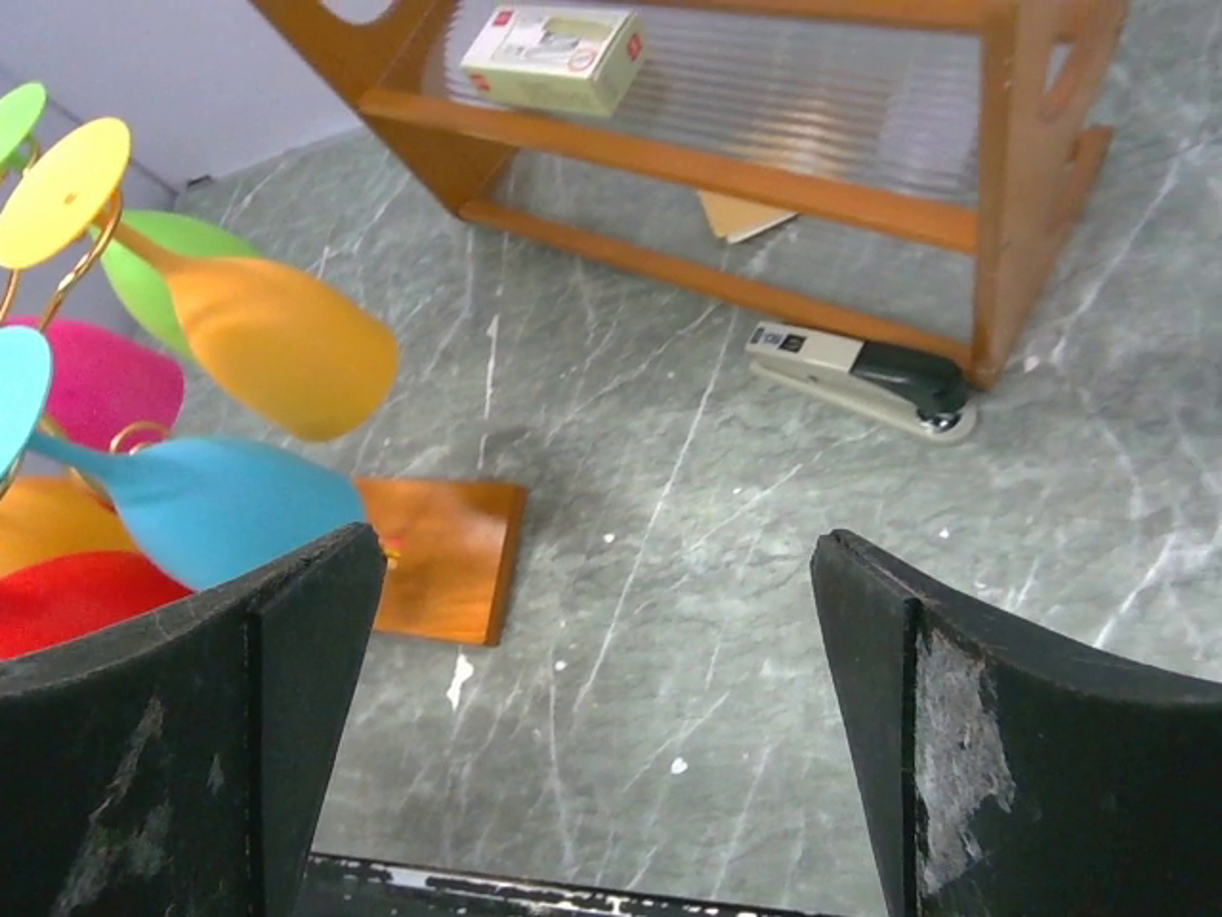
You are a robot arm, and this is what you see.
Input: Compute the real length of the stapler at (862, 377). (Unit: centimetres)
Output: about 15.2 cm
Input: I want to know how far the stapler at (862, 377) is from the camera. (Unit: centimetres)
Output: about 46.1 cm
